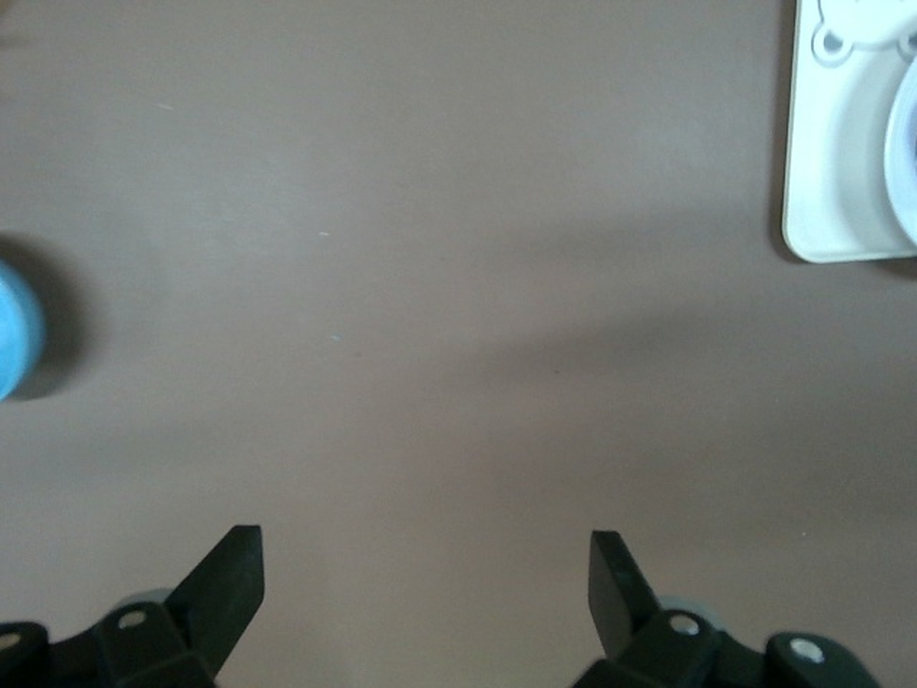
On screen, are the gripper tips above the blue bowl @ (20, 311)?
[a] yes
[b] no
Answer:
b
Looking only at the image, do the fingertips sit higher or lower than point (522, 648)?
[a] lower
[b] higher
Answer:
b
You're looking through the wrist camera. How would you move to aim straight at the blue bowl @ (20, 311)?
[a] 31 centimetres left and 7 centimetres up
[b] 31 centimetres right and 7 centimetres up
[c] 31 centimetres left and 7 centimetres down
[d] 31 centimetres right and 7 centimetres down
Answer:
a
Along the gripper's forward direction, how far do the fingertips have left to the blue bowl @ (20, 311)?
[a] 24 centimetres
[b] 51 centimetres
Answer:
a
